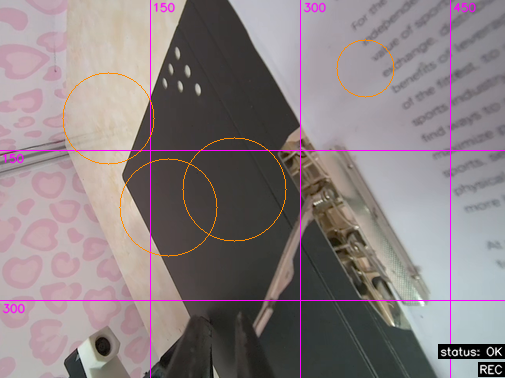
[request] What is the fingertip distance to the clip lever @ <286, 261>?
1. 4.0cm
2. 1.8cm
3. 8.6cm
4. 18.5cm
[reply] 3
